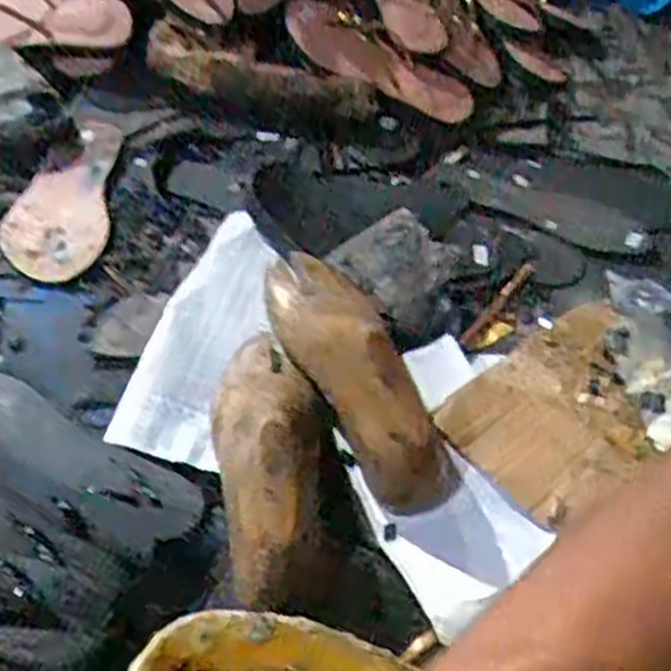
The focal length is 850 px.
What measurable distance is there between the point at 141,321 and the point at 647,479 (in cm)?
41.1

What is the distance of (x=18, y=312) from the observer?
70.9cm

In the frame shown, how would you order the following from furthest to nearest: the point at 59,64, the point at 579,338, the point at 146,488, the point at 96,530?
the point at 59,64 → the point at 579,338 → the point at 146,488 → the point at 96,530

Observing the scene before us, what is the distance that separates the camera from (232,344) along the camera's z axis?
0.676 meters

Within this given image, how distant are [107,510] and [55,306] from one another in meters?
0.232

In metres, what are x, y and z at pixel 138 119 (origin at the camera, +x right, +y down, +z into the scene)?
(-0.203, -0.223, 0.886)

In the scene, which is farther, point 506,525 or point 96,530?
point 506,525

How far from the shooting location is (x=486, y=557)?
1.889 ft

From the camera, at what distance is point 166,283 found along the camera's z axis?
2.444 ft

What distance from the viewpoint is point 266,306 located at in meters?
0.690

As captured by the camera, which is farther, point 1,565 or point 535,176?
point 535,176

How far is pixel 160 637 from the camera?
1.395ft

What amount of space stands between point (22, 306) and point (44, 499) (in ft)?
0.762

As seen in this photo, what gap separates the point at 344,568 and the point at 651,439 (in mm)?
242

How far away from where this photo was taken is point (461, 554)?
0.577 metres

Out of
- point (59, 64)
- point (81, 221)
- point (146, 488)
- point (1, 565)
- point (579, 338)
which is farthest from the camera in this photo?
point (59, 64)

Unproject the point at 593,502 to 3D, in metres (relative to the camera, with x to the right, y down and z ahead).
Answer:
(0.177, 0.115, 0.576)

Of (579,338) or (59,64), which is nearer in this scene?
(579,338)

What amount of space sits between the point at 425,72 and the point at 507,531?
0.521m

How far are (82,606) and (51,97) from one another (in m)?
0.581

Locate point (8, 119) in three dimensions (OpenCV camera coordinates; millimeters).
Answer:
(-318, -210, 843)

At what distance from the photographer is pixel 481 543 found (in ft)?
1.902

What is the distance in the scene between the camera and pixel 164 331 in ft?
2.235
